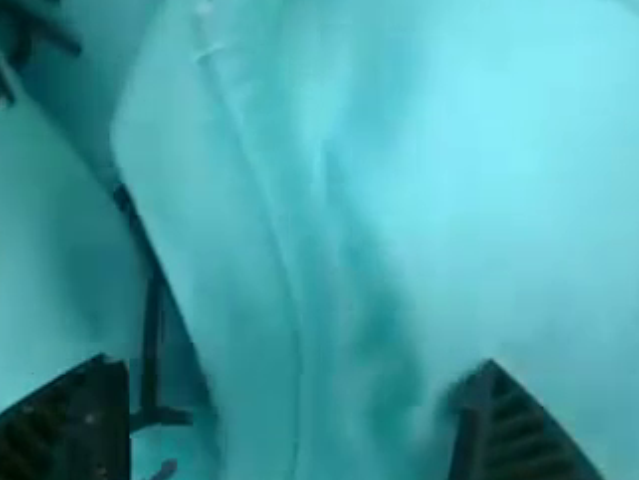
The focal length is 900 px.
Which is nearer to us in this shot, the surface at (550, 44) or the surface at (32, 437)?
surface at (32, 437)
Which is nearer to us in this shot, the surface at (520, 329) or the surface at (12, 435)?
surface at (12, 435)
What distance is the surface at (456, 387) from the camera at? Use meters. Just the number.
0.147
